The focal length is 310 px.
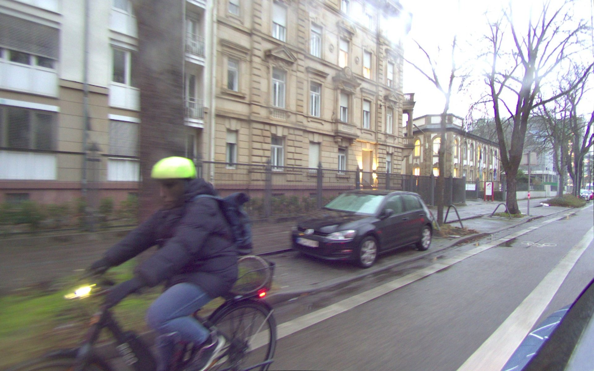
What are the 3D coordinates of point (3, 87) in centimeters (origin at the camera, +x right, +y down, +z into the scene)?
(-980, -307, 1040)

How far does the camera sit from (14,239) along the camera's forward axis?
19.9 ft

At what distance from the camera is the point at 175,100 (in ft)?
12.4

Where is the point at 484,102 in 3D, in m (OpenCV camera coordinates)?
(9.69, -3.87, 15.52)

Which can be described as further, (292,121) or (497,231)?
(292,121)

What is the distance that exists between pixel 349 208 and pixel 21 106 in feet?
38.7

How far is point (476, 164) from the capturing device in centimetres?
4153

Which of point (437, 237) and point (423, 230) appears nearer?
point (423, 230)

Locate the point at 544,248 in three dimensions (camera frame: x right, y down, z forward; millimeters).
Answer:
(6356, 1606, 7745)

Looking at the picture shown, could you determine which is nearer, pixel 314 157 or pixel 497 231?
pixel 497 231

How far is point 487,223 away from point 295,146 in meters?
10.7

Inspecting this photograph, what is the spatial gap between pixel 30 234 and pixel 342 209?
6.65 metres

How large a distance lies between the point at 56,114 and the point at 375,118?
2094 centimetres

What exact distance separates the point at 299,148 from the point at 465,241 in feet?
38.8

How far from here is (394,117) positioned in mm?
26925

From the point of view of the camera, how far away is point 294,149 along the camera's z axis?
1884cm

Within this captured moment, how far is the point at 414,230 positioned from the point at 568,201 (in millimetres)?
29527

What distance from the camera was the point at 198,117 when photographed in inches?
589

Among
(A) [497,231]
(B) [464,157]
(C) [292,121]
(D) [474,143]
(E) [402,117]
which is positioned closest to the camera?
(A) [497,231]

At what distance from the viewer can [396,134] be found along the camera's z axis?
26828 millimetres

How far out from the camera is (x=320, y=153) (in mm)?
20954

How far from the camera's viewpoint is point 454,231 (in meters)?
9.56

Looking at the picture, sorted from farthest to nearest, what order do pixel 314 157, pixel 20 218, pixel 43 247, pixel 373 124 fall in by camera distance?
pixel 373 124
pixel 314 157
pixel 20 218
pixel 43 247
